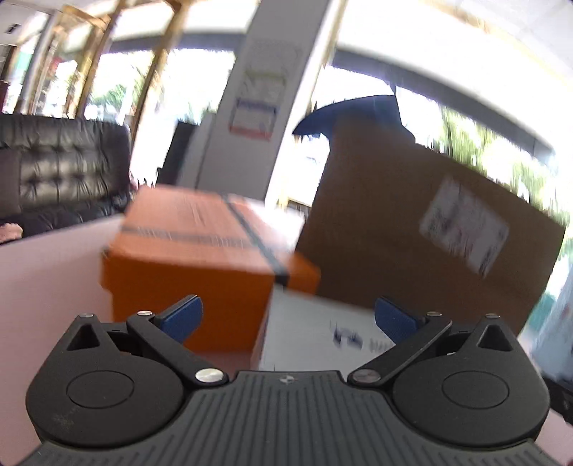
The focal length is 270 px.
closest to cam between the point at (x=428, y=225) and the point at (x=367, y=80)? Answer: The point at (x=428, y=225).
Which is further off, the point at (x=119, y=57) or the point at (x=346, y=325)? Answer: The point at (x=119, y=57).
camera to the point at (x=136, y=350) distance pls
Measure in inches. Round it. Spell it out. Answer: Three inches.
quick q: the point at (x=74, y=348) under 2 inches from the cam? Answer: No.
